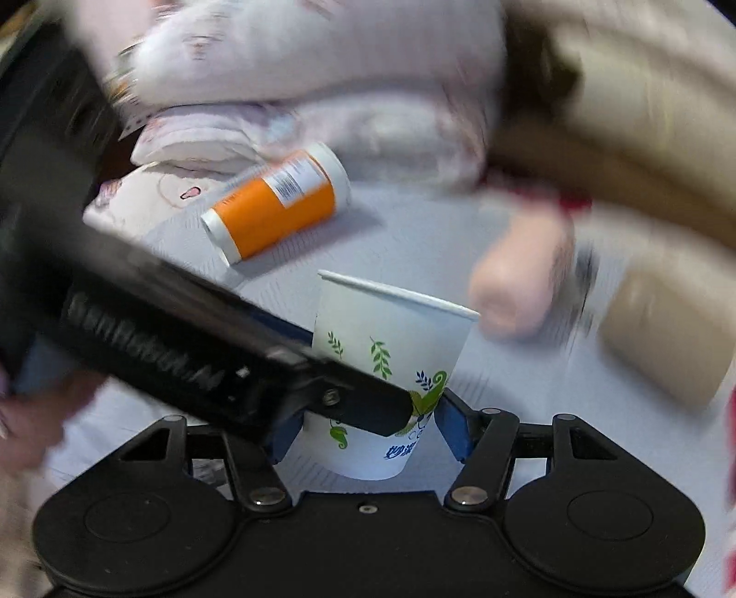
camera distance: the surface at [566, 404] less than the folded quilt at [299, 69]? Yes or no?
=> Yes.
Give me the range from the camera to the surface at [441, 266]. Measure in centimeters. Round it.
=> Approximately 31 cm.
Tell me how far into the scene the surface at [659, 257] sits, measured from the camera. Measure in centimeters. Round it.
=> Approximately 33 cm.
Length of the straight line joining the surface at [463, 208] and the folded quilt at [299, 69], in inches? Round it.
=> Approximately 11 in.
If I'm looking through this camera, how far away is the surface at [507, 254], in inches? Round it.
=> Approximately 9 in.
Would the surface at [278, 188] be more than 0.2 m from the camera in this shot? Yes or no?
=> Yes.
